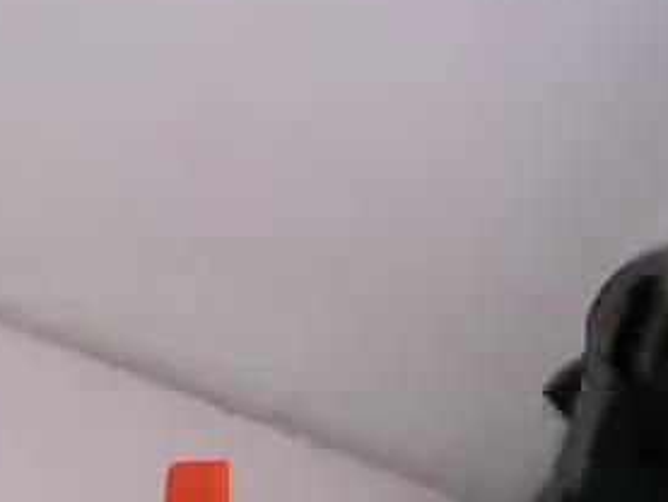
<question>Where along the depth axis is the spot at pixel (558,218), counting from the camera in m?</question>
<answer>0.912m</answer>
<question>Depth of the spot at pixel (616,90) from the viewer in m?</question>
<answer>0.872m</answer>
<question>How far apart are the spot at pixel (136,360) and the spot at pixel (428,459) in real space, point to point in m?</question>
<answer>0.324m</answer>
<question>From the camera, how far is the spot at pixel (112,317) in m?</question>
<answer>0.937m</answer>
<question>What's the depth to the spot at pixel (136,360) in m?</question>
<answer>0.953m</answer>
<question>So how far is the spot at pixel (307,34) from the spot at pixel (112,317) in m?</question>
<answer>0.338m</answer>
<question>Say which is nearer to the lens: the spot at pixel (428,459) or the spot at pixel (307,34).</question>
<answer>the spot at pixel (307,34)</answer>
<question>Give me the direct distance from the spot at pixel (558,218) to the spot at pixel (529,355). (Unit: m)</question>
<answer>0.144m</answer>
